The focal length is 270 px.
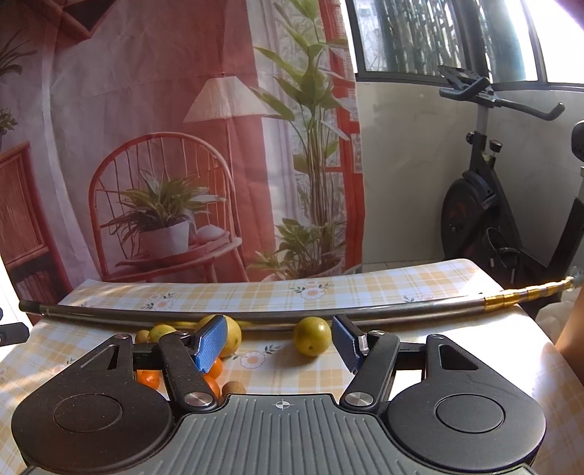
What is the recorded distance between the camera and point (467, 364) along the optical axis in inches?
2.60

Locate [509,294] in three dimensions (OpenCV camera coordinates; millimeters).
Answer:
(349, 60, 302)

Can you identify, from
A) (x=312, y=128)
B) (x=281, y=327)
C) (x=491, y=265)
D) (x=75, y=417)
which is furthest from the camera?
(x=312, y=128)

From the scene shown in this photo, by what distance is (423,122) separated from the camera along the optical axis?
3.677ft

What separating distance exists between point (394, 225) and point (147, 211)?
1.17 meters

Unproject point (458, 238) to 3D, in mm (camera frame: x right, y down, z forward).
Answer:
(801, -75, 1029)

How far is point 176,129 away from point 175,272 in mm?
395

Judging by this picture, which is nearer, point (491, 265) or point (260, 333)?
point (260, 333)

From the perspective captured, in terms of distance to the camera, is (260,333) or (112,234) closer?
(260,333)

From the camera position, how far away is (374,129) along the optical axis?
46.15 inches

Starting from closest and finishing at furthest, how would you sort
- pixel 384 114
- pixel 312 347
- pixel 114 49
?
1. pixel 312 347
2. pixel 114 49
3. pixel 384 114

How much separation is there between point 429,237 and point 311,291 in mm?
1180

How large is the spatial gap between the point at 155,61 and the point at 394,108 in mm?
1094

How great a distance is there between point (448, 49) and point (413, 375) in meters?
1.73

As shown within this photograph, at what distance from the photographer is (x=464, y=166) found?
3.759 feet

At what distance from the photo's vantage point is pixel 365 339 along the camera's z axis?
0.316ft

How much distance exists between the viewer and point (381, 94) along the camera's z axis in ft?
3.61

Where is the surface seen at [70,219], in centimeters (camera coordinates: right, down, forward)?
(-54.5, -9.4, 55.3)

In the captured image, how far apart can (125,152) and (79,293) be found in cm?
36.8

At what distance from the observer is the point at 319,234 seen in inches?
37.00

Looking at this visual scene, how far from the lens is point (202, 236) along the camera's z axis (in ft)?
2.46

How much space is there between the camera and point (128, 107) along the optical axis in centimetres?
53.2

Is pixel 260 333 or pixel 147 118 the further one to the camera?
pixel 147 118
